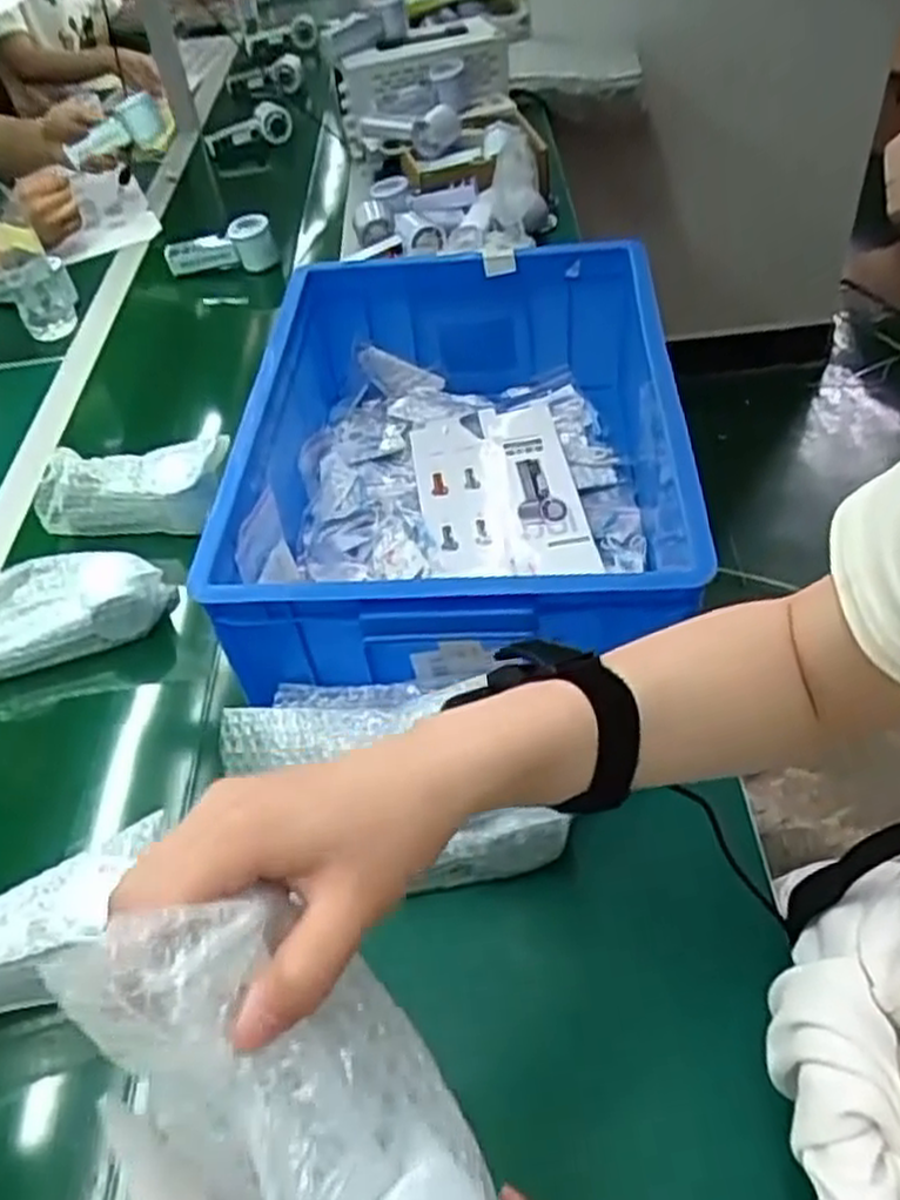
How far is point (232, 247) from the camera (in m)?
1.237
